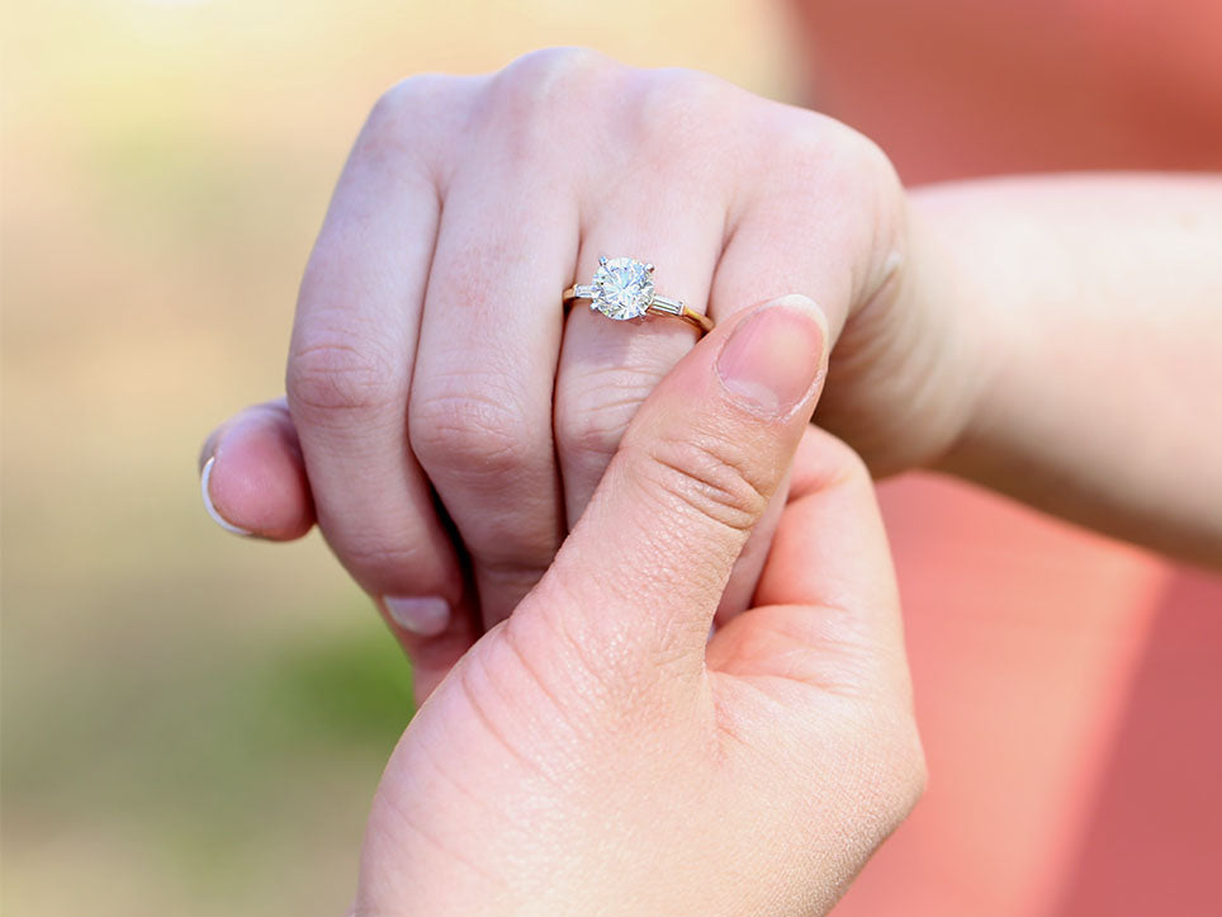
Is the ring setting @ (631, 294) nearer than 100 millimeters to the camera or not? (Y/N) N
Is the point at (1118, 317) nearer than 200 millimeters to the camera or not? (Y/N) N
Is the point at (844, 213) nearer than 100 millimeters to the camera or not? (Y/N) N
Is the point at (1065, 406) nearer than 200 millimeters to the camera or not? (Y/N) N
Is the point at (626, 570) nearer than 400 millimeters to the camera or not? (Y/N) Y
